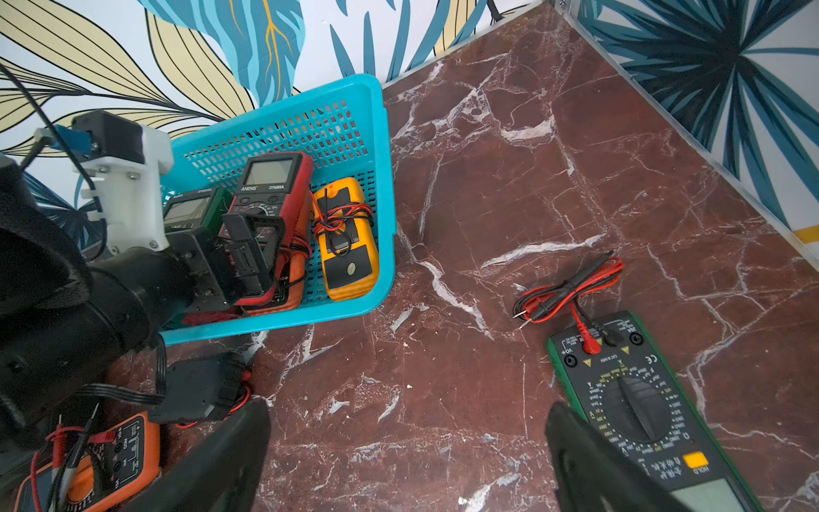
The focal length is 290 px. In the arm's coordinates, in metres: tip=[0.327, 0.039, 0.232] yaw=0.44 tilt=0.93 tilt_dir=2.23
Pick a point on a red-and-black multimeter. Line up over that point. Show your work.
Red-and-black multimeter: at (277, 175)
Where the gripper would land: (465, 403)
Gap right in the image ≈ -0.202 m
Gap up in the image ≈ 0.236 m
Image right, in the arm's axes = (cos(yaw), sin(yaw)) = (cos(0.44), sin(0.44)) = (0.905, 0.426)
Image up, in the arm's axes = (-sin(yaw), cos(yaw)) = (-0.426, 0.905)
Move = gap right × image right + gap up × image up = -0.202 × (0.905, 0.426) + 0.236 × (-0.426, 0.905) = (-0.283, 0.128) m
Goal = tip + move = (0.327, 0.039) + (-0.283, 0.128) = (0.044, 0.167) m
Distance to move = √((-0.283)² + 0.128²) = 0.311 m
Already lined up (within 0.02 m)? 0.311 ≥ 0.02, so no
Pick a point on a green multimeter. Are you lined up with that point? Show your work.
Green multimeter: at (624, 391)
Where the gripper would land: (465, 403)
Gap right in the image ≈ 0.129 m
Gap up in the image ≈ 0.010 m
Image right, in the arm's axes = (cos(yaw), sin(yaw)) = (cos(0.44), sin(0.44)) = (0.905, 0.426)
Image up, in the arm's axes = (-sin(yaw), cos(yaw)) = (-0.426, 0.905)
Move = gap right × image right + gap up × image up = 0.129 × (0.905, 0.426) + 0.010 × (-0.426, 0.905) = (0.112, 0.064) m
Goal = tip + move = (0.327, 0.039) + (0.112, 0.064) = (0.439, 0.103) m
Distance to move = √(0.112² + 0.064²) = 0.129 m
Lined up (within 0.02 m)? 0.129 ≥ 0.02, so no
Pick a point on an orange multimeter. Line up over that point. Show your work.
Orange multimeter: at (129, 455)
Where the gripper would land: (465, 403)
Gap right in the image ≈ -0.389 m
Gap up in the image ≈ -0.057 m
Image right, in the arm's axes = (cos(yaw), sin(yaw)) = (cos(0.44), sin(0.44)) = (0.905, 0.426)
Image up, in the arm's axes = (-sin(yaw), cos(yaw)) = (-0.426, 0.905)
Move = gap right × image right + gap up × image up = -0.389 × (0.905, 0.426) + (-0.057) × (-0.426, 0.905) = (-0.328, -0.217) m
Goal = tip + move = (0.327, 0.039) + (-0.328, -0.217) = (-0.001, -0.178) m
Distance to move = √((-0.328)² + (-0.217)²) = 0.393 m
Already lined up (within 0.02 m)? 0.393 ≥ 0.02, so no
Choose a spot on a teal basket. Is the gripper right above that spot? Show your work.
Teal basket: at (331, 121)
Where the gripper would land: (465, 403)
Gap right in the image ≈ -0.137 m
Gap up in the image ≈ 0.305 m
Image right, in the arm's axes = (cos(yaw), sin(yaw)) = (cos(0.44), sin(0.44)) = (0.905, 0.426)
Image up, in the arm's axes = (-sin(yaw), cos(yaw)) = (-0.426, 0.905)
Move = gap right × image right + gap up × image up = -0.137 × (0.905, 0.426) + 0.305 × (-0.426, 0.905) = (-0.254, 0.218) m
Goal = tip + move = (0.327, 0.039) + (-0.254, 0.218) = (0.073, 0.257) m
Distance to move = √((-0.254)² + 0.218²) = 0.335 m
Lined up (within 0.02 m)? 0.335 ≥ 0.02, so no
